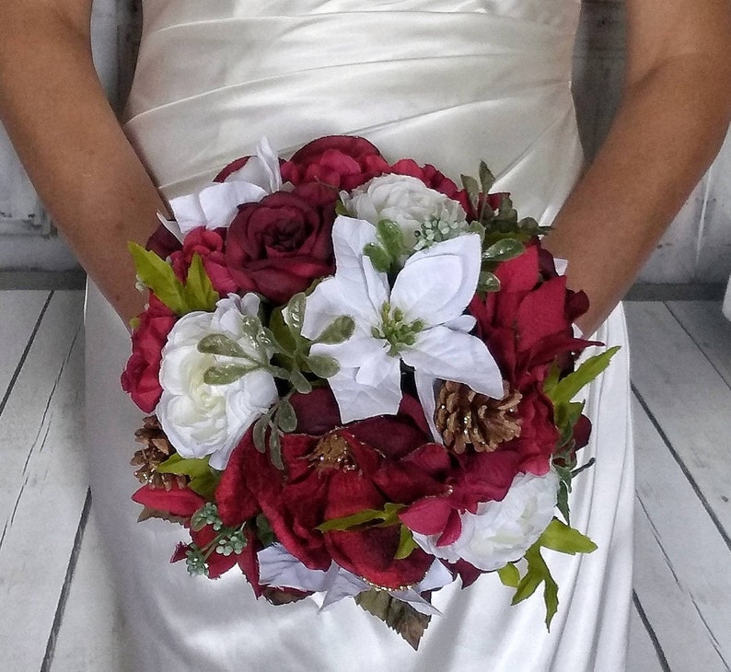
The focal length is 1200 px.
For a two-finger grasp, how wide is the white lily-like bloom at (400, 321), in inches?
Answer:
4.0 inches
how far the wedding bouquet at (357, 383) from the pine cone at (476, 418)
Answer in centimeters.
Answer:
6.8 centimeters
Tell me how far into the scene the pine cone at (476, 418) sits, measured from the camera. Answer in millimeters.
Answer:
657 millimeters
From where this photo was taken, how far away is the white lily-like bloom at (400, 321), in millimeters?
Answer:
661 millimeters
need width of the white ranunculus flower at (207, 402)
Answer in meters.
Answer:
0.089 meters
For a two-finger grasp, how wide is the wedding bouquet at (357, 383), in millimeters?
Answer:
280 millimeters
